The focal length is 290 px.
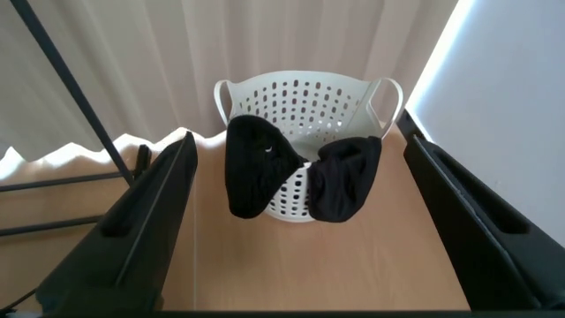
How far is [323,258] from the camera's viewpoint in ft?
2.731

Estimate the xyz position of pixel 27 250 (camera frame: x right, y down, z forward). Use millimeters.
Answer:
(-728, 256, 802)

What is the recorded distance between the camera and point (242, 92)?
784 mm

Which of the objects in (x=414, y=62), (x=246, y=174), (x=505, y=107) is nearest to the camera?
(x=246, y=174)

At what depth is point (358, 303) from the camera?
75.9cm

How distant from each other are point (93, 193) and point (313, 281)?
757 mm

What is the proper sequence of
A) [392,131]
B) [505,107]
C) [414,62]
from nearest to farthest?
1. [505,107]
2. [414,62]
3. [392,131]

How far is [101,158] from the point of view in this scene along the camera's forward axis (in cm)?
102.2

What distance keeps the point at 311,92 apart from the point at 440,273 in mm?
662

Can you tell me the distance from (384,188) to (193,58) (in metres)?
0.751

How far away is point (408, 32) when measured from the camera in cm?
88.2

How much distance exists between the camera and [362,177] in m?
0.646

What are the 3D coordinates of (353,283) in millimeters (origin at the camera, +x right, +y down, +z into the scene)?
(197, 343, 791)

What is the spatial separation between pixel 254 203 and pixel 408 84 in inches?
29.99

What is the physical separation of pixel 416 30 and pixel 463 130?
0.342 m

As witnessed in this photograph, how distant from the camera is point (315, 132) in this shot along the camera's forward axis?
1.009 meters

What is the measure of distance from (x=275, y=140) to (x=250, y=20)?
36.0 centimetres

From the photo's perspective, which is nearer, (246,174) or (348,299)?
(246,174)

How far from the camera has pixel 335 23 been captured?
81.4 cm

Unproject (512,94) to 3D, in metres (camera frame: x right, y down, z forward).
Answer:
(0.580, -0.168, 0.713)

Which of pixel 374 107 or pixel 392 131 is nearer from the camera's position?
pixel 374 107

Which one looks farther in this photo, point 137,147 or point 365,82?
point 137,147

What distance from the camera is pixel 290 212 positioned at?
0.814 metres
